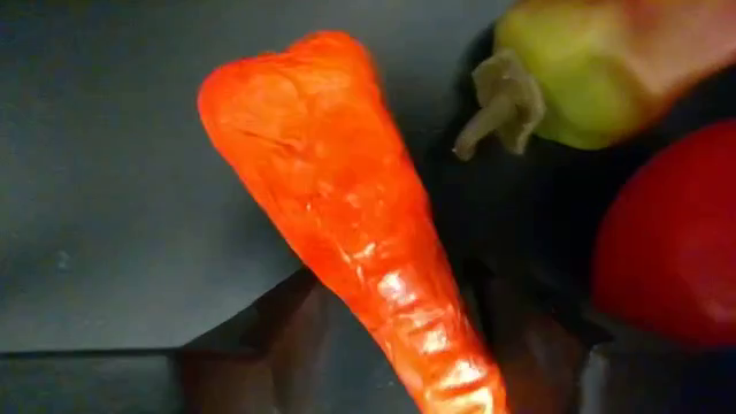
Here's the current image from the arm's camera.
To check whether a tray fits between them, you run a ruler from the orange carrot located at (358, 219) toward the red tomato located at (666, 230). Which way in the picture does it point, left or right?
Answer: right
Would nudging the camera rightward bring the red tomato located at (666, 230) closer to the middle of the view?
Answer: yes
